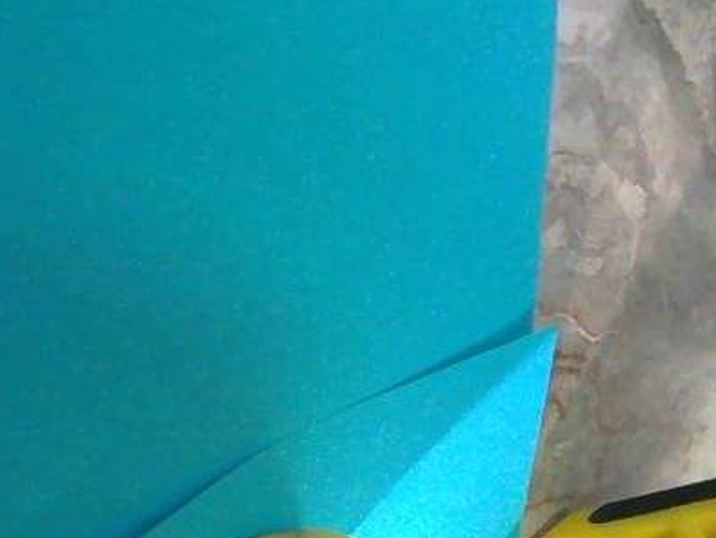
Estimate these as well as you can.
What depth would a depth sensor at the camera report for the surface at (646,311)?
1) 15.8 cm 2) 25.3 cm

1) 15.8 cm

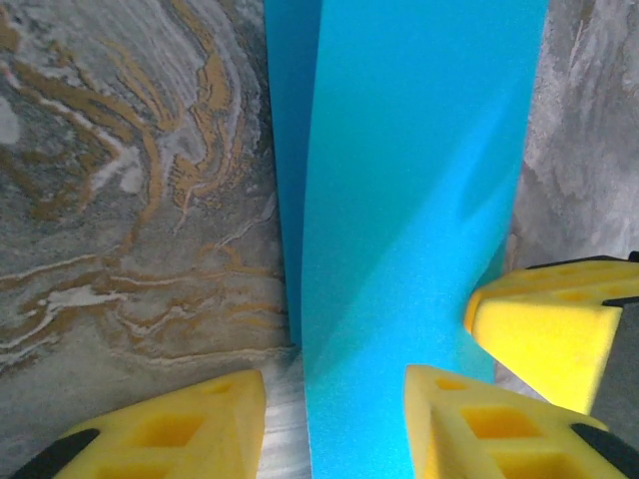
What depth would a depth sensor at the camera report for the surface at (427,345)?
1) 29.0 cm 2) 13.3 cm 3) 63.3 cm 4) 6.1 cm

2) 13.3 cm

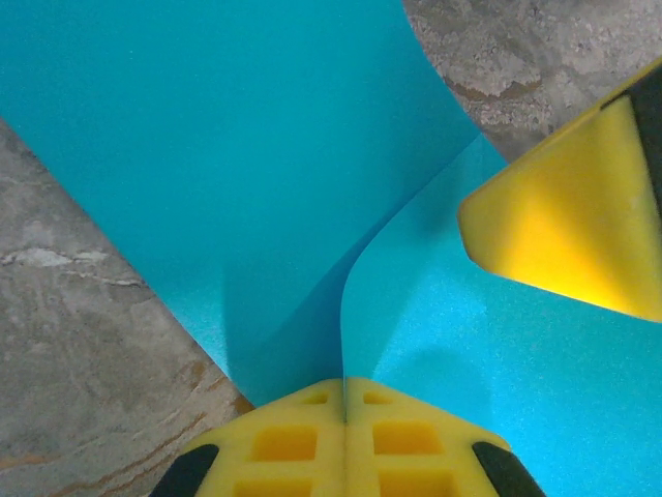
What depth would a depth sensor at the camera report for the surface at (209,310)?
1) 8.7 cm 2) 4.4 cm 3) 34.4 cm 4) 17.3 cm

1) 8.7 cm

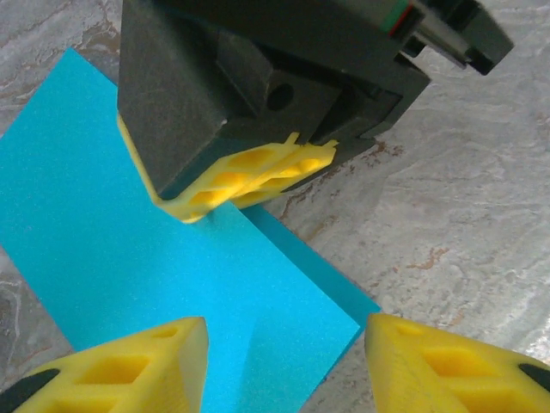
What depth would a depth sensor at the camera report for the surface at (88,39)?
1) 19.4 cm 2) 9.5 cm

1) 19.4 cm

